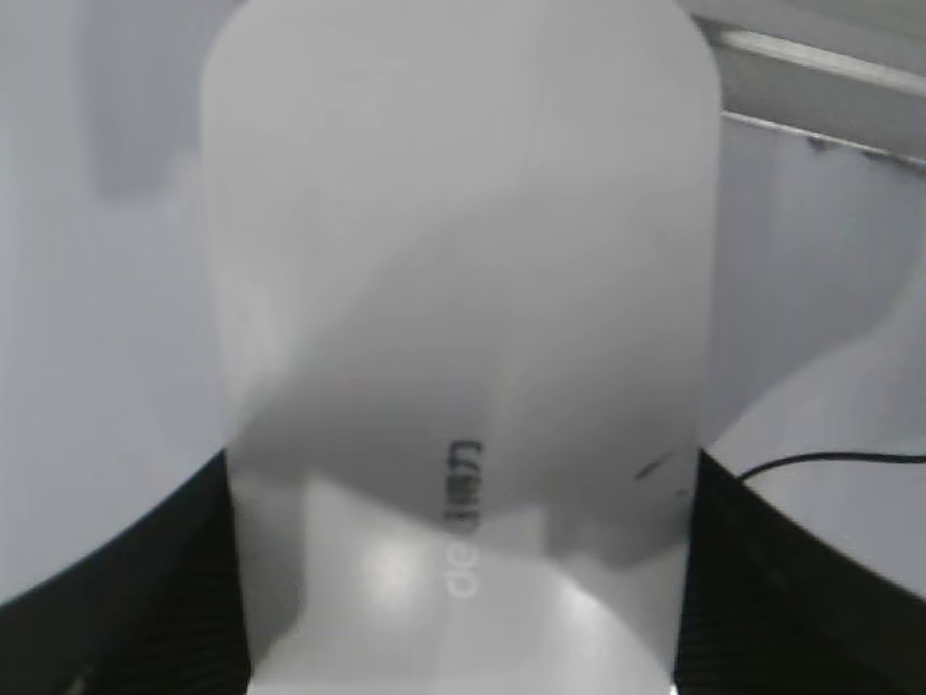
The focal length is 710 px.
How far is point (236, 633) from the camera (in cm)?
9.4
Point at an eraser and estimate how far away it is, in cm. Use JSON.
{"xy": [463, 333], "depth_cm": 8.3}
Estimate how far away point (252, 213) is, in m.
0.083
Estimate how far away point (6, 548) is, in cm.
12.1
